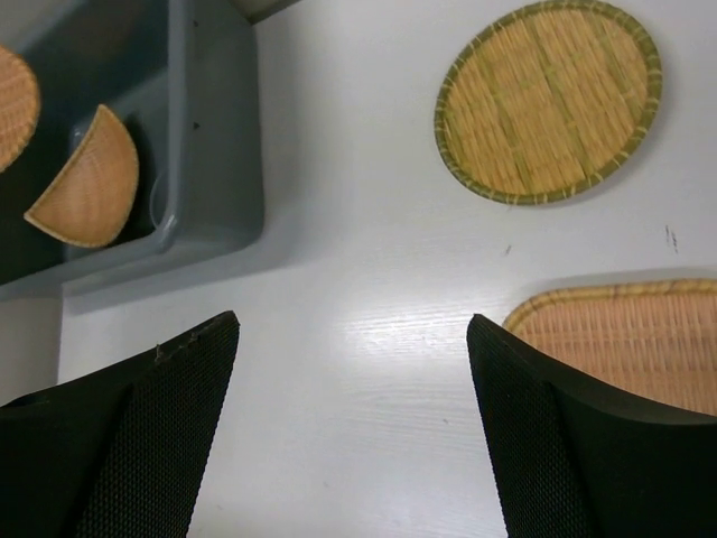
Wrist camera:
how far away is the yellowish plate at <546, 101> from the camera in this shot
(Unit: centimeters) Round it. The yellowish plate at <546, 101> has a depth from the camera of 37 cm.
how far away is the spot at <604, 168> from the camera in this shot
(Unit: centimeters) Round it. The spot at <604, 168> has a depth from the camera of 33 cm.
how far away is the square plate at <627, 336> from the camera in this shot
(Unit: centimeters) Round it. The square plate at <627, 336> has a depth from the camera of 31 cm.
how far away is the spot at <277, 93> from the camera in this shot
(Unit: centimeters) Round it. The spot at <277, 93> has a depth from the camera of 54 cm.
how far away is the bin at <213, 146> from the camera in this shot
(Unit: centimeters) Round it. The bin at <213, 146> has a depth from the camera of 45 cm.
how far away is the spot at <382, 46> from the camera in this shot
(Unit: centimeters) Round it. The spot at <382, 46> has a depth from the camera of 47 cm.
